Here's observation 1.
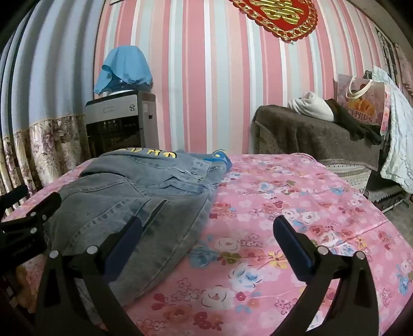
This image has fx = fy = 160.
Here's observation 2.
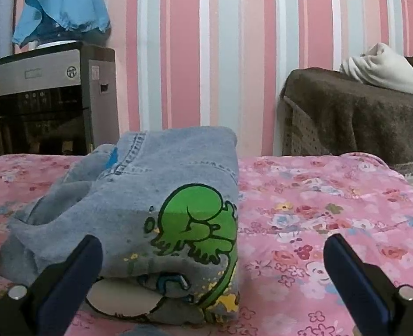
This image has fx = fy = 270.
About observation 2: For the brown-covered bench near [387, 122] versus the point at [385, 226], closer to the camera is the point at [385, 226].
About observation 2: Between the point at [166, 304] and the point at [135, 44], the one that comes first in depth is the point at [166, 304].
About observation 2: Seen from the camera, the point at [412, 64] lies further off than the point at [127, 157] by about 31.3 cm.
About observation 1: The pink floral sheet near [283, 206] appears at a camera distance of 27.8 cm.
